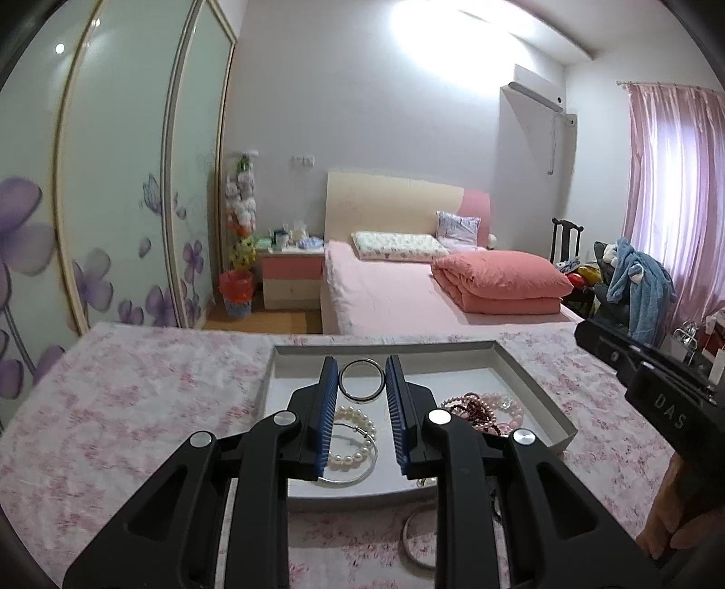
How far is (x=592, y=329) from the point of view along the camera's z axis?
129 millimetres

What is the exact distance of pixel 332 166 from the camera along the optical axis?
6.786ft

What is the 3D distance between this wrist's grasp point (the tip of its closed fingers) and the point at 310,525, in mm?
158

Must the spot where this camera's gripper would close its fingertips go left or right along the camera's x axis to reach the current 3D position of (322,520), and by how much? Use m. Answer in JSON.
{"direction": "left", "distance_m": 0.031}

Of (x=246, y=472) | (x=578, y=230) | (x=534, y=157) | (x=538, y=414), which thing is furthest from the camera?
(x=534, y=157)

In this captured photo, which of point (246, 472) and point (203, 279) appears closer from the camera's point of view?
point (246, 472)

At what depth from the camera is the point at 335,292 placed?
143.6 cm

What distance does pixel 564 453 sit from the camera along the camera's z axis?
22.2 centimetres

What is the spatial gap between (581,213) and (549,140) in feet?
2.885

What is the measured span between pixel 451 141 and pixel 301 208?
1.444m

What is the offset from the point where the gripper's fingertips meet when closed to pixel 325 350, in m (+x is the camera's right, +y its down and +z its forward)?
(-0.047, 0.037, 0.225)

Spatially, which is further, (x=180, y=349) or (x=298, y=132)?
(x=298, y=132)

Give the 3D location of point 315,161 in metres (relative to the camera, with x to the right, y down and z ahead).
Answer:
(-0.368, -1.058, 2.030)

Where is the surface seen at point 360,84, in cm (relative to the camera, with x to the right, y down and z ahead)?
(-1.1, -172.1, 182.8)

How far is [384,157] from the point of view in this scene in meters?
2.106

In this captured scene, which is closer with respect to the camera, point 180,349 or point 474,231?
point 180,349

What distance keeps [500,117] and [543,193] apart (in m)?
0.971

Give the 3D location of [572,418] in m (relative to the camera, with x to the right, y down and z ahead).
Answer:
(0.287, 0.169, 0.272)

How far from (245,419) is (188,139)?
1732mm

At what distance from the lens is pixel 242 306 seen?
189.3 centimetres

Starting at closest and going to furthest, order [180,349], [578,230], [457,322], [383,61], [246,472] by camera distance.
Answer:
1. [246,472]
2. [180,349]
3. [457,322]
4. [383,61]
5. [578,230]

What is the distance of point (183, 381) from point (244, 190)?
1873 millimetres

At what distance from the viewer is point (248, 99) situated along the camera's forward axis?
1.715 metres

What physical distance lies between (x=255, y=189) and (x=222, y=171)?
0.321m

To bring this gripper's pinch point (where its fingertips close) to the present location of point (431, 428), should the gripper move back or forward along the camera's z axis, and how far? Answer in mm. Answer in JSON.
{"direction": "back", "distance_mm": 59}

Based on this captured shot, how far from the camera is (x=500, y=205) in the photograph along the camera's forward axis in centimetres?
242.2

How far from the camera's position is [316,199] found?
2.146 m
